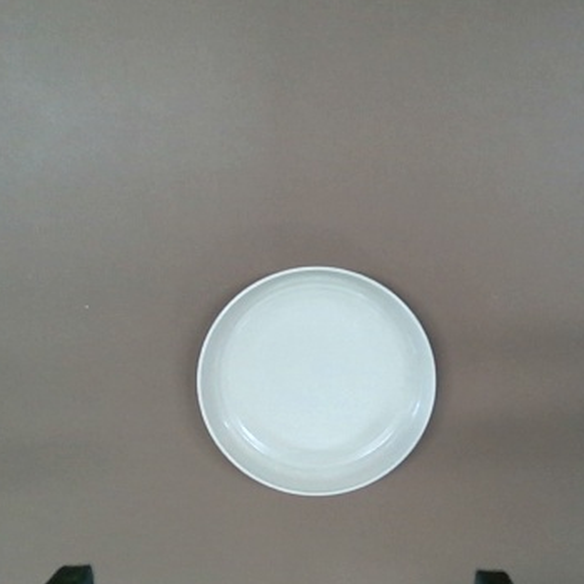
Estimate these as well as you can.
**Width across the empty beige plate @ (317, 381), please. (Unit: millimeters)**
200 mm

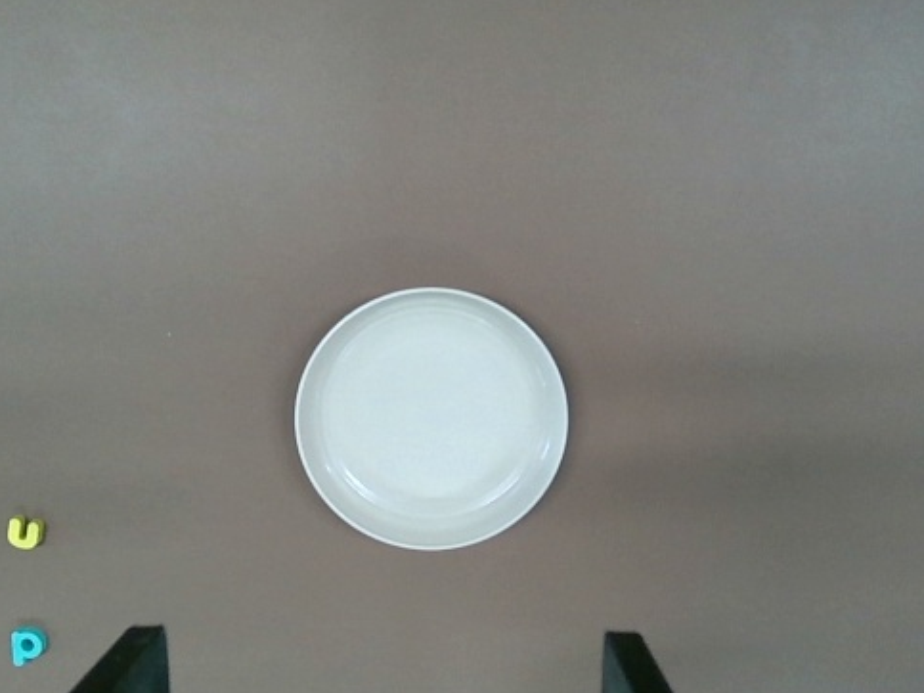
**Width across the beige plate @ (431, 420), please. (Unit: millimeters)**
202 mm

